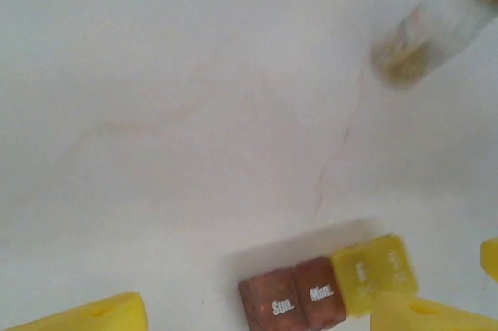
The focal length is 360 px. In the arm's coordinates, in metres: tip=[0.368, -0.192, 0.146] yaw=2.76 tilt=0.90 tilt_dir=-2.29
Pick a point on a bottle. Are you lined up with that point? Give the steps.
Bottle: at (450, 18)
Going straight down, the gripper lands at: (172, 316)
Error right in the image ≈ 0.172 m
Error up in the image ≈ 0.200 m
Image right, in the arm's axes = (cos(yaw), sin(yaw)) = (cos(2.76), sin(2.76)) = (-0.928, 0.372)
Image up, in the arm's axes = (-sin(yaw), cos(yaw)) = (-0.372, -0.928)
Move = error right × image right + error up × image up = 0.172 × (-0.928, 0.372) + 0.200 × (-0.372, -0.928) = (-0.234, -0.122) m
New position = tip + move = (0.368, -0.192) + (-0.234, -0.122) = (0.134, -0.314) m
Length of the move = √((-0.234)² + (-0.122)²) = 0.264 m
Lined up (within 0.02 m)? 0.264 ≥ 0.02, so no
